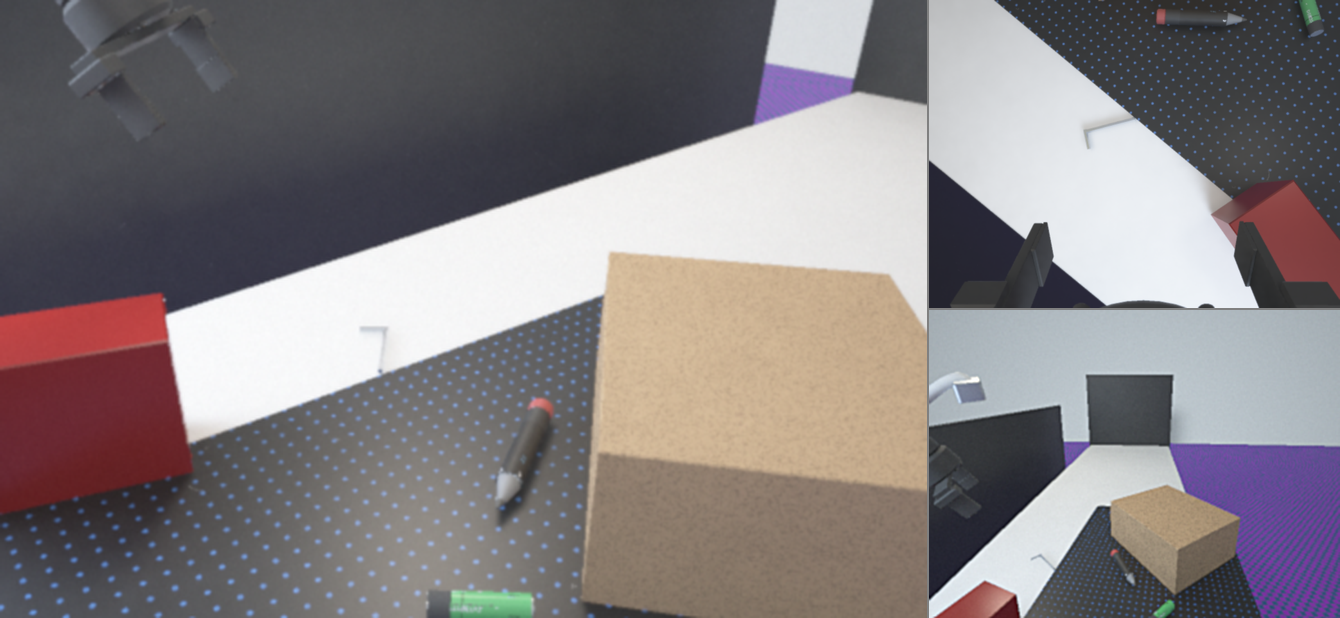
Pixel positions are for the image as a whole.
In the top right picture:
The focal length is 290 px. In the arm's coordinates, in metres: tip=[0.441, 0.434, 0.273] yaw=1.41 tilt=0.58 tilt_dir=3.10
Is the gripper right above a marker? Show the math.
Marker: at (1196, 17)
Going straight down, the gripper lands at: (1156, 210)
Offset right in the picture ≈ 0.051 m
Offset up in the picture ≈ 0.216 m
Picture right, in the arm's axes = (cos(yaw), sin(yaw)) = (cos(1.41), sin(1.41)) = (0.160, 0.987)
Picture up, in the arm's axes = (-sin(yaw), cos(yaw)) = (-0.987, 0.160)
Move = offset right · picture right + offset up · picture up = 0.051 · (0.160, 0.987) + 0.216 · (-0.987, 0.160) = (-0.205, 0.085) m
Target = tip + move = (0.441, 0.434) + (-0.205, 0.085) = (0.236, 0.519) m
Distance to move = √((-0.205)² + 0.085²) = 0.222 m
Lined up (within 0.02 m)? 0.222 ≥ 0.02, so no
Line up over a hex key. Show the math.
Hex key: at (1103, 127)
Going straight down, the gripper lands at: (1156, 210)
Offset right in the picture ≈ -0.058 m
Offset up in the picture ≈ 0.095 m
Picture right, in the arm's axes = (cos(yaw), sin(yaw)) = (cos(1.41), sin(1.41)) = (0.160, 0.987)
Picture up, in the arm's axes = (-sin(yaw), cos(yaw)) = (-0.987, 0.160)
Move = offset right · picture right + offset up · picture up = -0.058 · (0.160, 0.987) + 0.095 · (-0.987, 0.160) = (-0.103, -0.042) m
Target = tip + move = (0.441, 0.434) + (-0.103, -0.042) = (0.338, 0.392) m
Distance to move = √((-0.103)² + (-0.042)²) = 0.111 m
Lined up before moving (within 0.02 m)? 0.111 ≥ 0.02, so no
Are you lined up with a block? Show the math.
Block: at (1286, 231)
Going straight down, the gripper lands at: (1156, 210)
Offset right in the picture ≈ 0.101 m
Offset up in the picture ≈ -0.009 m
Picture right, in the arm's axes = (cos(yaw), sin(yaw)) = (cos(1.41), sin(1.41)) = (0.160, 0.987)
Picture up, in the arm's axes = (-sin(yaw), cos(yaw)) = (-0.987, 0.160)
Move = offset right · picture right + offset up · picture up = 0.101 · (0.160, 0.987) + (-0.009) · (-0.987, 0.160) = (0.025, 0.098) m
Target = tip + move = (0.441, 0.434) + (0.025, 0.098) = (0.466, 0.532) m
Distance to move = √(0.025² + 0.098²) = 0.101 m
Lined up (within 0.02 m)? 0.101 ≥ 0.02, so no
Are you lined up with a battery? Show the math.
Battery: at (1312, 17)
Going straight down, the gripper lands at: (1156, 210)
Offset right in the picture ≈ 0.173 m
Offset up in the picture ≈ 0.207 m
Picture right, in the arm's axes = (cos(yaw), sin(yaw)) = (cos(1.41), sin(1.41)) = (0.160, 0.987)
Picture up, in the arm's axes = (-sin(yaw), cos(yaw)) = (-0.987, 0.160)
Move = offset right · picture right + offset up · picture up = 0.173 · (0.160, 0.987) + 0.207 · (-0.987, 0.160) = (-0.177, 0.204) m
Target = tip + move = (0.441, 0.434) + (-0.177, 0.204) = (0.264, 0.638) m
Distance to move = √((-0.177)² + 0.204²) = 0.270 m
Lined up (within 0.02 m)? 0.270 ≥ 0.02, so no
